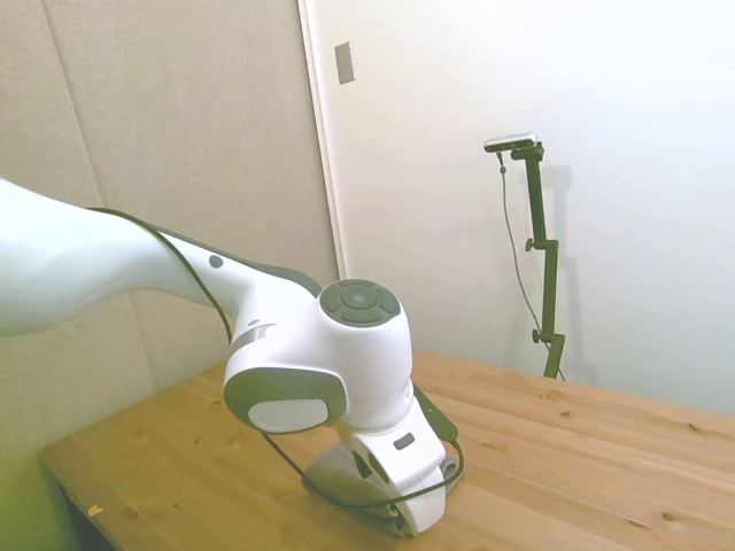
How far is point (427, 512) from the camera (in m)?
0.448
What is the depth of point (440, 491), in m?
0.448
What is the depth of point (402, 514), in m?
0.515
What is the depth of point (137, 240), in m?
0.389
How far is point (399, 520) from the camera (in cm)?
53.9
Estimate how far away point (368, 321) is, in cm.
37.3
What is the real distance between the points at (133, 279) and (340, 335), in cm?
19.8
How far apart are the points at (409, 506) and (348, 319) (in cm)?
20.5
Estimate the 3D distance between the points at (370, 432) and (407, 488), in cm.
6.3
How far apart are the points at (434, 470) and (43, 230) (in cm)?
39.3
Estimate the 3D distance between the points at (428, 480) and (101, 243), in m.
0.362
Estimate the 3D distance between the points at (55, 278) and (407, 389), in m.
0.309
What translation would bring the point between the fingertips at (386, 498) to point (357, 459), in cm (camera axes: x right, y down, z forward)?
-3.8, -5.0, 0.4
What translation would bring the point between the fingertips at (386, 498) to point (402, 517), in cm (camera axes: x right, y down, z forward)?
1.5, -1.8, -8.0
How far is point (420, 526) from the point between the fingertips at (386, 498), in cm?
15.6
